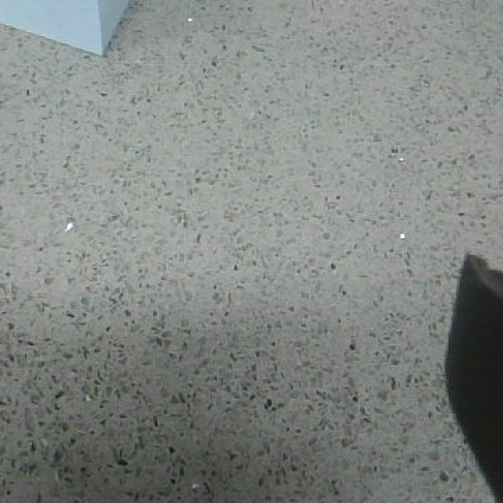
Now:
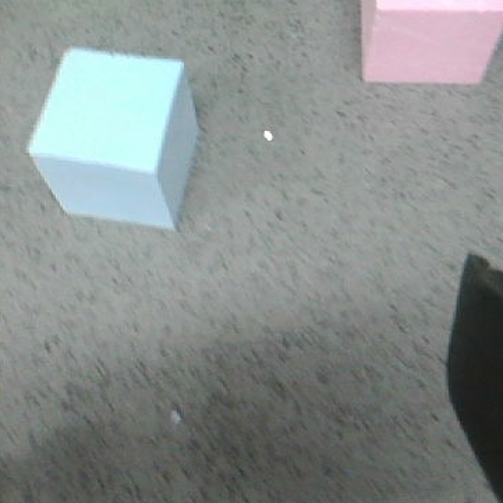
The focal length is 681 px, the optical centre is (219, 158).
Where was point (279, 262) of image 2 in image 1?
[206, 106]
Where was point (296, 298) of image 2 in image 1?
[216, 142]
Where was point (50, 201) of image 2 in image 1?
out of view
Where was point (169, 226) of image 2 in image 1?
[97, 51]
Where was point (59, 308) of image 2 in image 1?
out of view
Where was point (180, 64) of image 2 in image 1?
out of view
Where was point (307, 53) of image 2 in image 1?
out of view
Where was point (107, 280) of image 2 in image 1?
[20, 91]
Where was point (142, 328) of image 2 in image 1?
[49, 142]
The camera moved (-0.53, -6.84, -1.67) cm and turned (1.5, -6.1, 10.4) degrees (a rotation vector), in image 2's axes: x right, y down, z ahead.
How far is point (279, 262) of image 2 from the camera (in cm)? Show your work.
Match in image 1: (206, 106)
Lens distortion: small
Without the rotation = (206, 106) rotated by (-1.5, 6.1, -10.4) degrees = (271, 120)
Shift in y = 120 - 262 = -142 px
Pixels from centre = 120 - 158 = -38 px
Depth = (focal length · move down - pixels from centre · move ahead) / shift = (681 · (-6.84) - (-38) · (-1.67)) / (-142) = (-4658.04 - 63.46) / (-142) = -4721.5 / (-142) = 33.2 cm
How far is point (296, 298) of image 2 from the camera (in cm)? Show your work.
Match in image 1: (216, 142)
Lens distortion: small
Without the rotation = (216, 142) rotated by (-1.5, 6.1, -10.4) degrees = (287, 154)
Shift in y = 154 - 298 = -144 px
Pixels from centre = 154 - 158 = -4 px
Depth = (focal length · move down - pixels from centre · move ahead) / shift = (681 · (-6.84) - (-4) · (-1.67)) / (-144) = (-4658.04 - 6.68) / (-144) = -4664.72 / (-144) = 32.4 cm
